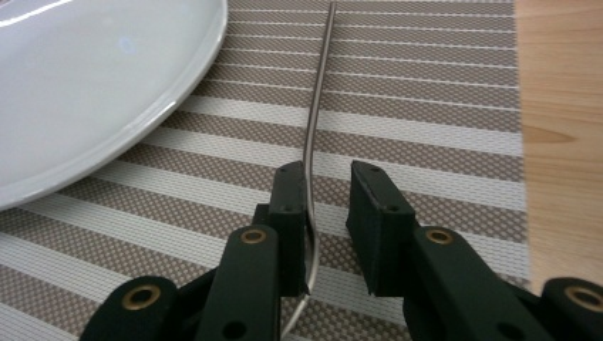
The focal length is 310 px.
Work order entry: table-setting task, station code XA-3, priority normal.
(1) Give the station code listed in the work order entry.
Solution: XA-3
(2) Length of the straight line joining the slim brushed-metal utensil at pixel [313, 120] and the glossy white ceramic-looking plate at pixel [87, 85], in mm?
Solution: 137
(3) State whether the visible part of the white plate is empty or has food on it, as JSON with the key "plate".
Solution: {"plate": "empty"}
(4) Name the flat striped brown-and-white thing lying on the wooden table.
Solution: A woven placemat
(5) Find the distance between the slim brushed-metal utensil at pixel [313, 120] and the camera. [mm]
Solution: 136
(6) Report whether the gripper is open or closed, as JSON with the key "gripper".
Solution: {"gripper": "open"}
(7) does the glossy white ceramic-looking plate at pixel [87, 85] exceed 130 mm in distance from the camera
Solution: yes
